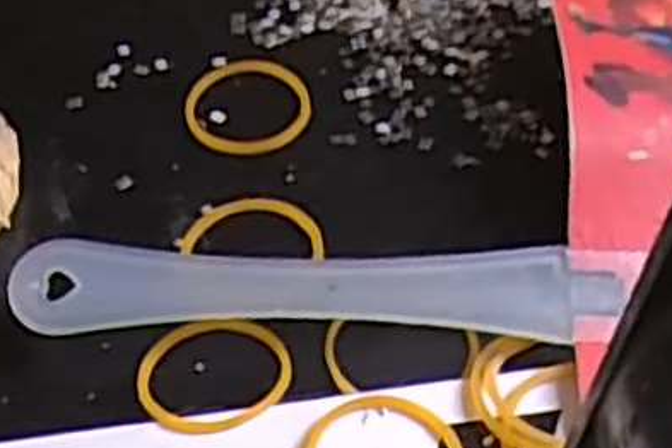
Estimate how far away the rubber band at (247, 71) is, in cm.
26.9
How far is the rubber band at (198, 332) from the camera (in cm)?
22.5
